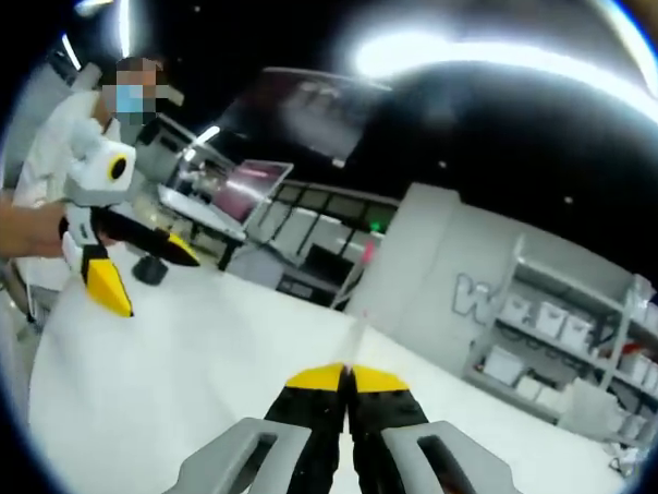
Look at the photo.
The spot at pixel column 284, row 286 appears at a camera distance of 1.9 m.
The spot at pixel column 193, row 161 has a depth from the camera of 3.9 m.
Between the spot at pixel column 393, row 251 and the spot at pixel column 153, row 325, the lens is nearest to the spot at pixel column 153, row 325.
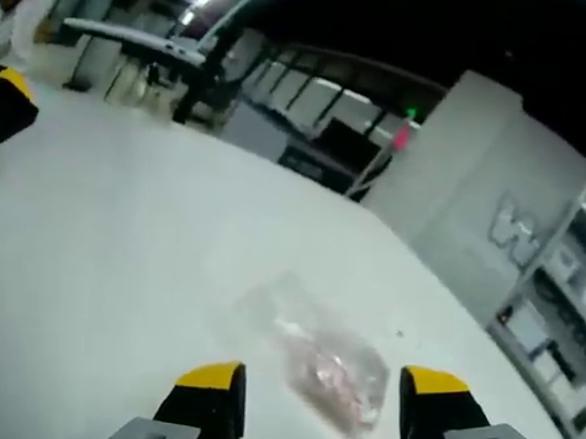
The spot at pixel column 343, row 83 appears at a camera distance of 3.0 m.
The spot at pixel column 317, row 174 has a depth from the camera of 1.9 m.
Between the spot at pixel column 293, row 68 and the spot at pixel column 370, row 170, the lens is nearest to the spot at pixel column 370, row 170.
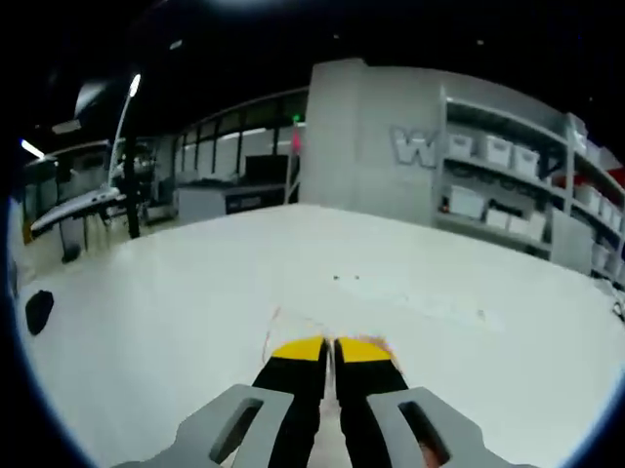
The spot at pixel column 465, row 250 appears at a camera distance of 0.4 m.
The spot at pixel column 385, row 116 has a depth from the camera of 1.6 m.
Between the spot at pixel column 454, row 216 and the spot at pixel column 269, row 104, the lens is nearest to the spot at pixel column 454, row 216.
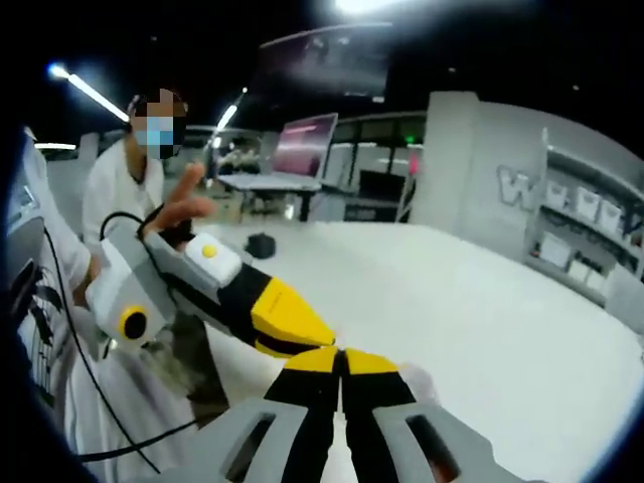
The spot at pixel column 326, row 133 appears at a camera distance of 0.5 m.
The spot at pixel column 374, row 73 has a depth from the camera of 0.4 m.
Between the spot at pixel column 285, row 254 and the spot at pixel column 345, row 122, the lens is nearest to the spot at pixel column 285, row 254.
